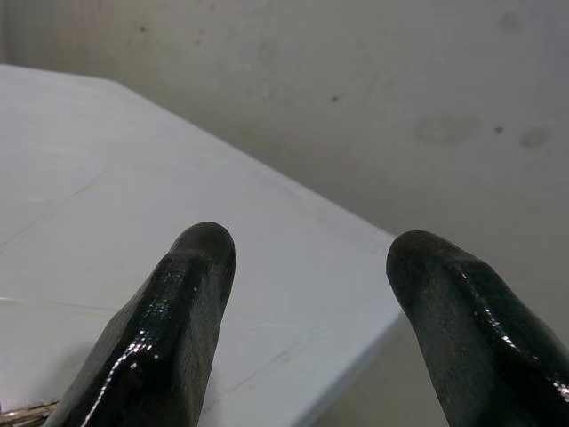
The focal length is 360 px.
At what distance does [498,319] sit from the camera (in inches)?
2.47

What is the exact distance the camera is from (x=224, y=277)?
0.293ft

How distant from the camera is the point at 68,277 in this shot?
241 millimetres

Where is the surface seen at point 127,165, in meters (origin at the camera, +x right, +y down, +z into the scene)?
(-0.188, -0.055, 0.427)

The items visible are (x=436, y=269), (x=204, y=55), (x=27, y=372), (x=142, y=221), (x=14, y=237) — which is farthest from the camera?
(x=204, y=55)

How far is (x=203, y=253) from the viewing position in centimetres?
7.9

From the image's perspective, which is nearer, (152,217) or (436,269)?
(436,269)

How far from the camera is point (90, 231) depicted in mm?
292

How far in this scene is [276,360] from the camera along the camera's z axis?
0.223m

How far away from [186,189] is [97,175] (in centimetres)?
9.2

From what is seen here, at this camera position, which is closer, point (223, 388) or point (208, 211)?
point (223, 388)

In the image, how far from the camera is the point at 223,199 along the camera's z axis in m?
0.418

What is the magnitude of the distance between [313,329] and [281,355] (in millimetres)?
39

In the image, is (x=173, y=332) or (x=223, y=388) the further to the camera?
(x=223, y=388)

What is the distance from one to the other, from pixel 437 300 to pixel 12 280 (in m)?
0.253

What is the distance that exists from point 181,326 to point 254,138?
788 mm

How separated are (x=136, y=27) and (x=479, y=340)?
3.431 feet

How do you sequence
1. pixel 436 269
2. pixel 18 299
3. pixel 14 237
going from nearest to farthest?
1. pixel 436 269
2. pixel 18 299
3. pixel 14 237

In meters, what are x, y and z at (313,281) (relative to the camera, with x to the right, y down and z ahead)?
(0.022, 0.060, 0.317)

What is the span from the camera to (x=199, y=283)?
7.0cm

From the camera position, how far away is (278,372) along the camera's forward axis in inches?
8.51

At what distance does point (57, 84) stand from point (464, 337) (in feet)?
3.105

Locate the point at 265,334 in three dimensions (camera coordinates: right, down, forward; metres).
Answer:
(-0.015, 0.081, 0.242)
